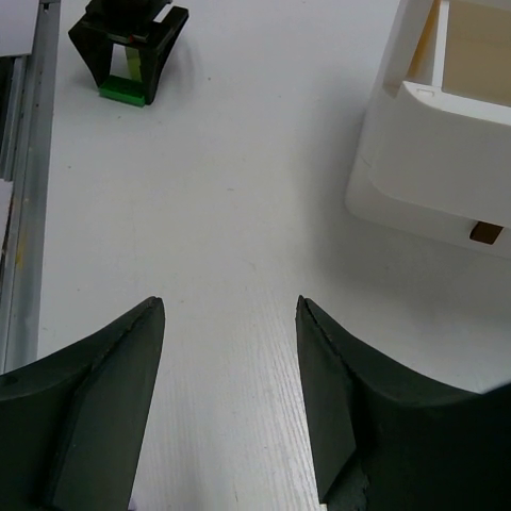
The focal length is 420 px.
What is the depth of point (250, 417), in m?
0.35
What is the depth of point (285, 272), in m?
0.42
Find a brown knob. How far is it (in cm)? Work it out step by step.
Pixel: (487, 232)
Edges: (473, 230), (497, 236)
Apparent size = sqrt((497 - 473)^2 + (236 - 230)^2) = 25 px
Real size: about 2.3 cm
Depth = focal length * real size / apparent size = 420 * 2.3 / 25 = 38.6 cm
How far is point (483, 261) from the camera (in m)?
0.43
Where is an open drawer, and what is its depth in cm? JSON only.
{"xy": [460, 138], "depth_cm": 22.4}
